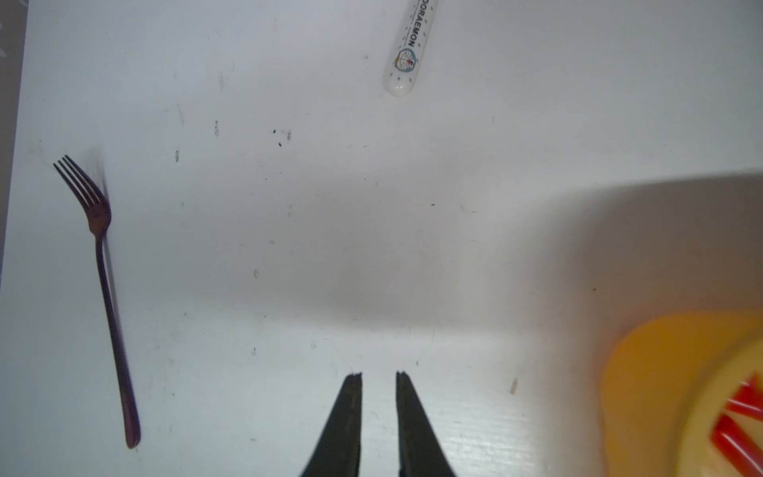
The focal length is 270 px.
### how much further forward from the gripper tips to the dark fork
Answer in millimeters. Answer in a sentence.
The remaining forward travel before the fingers are even with the dark fork is 153 mm.

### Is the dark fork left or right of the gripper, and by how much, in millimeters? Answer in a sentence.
For the fingers to line up with the dark fork, the hand should shift 245 mm to the left.

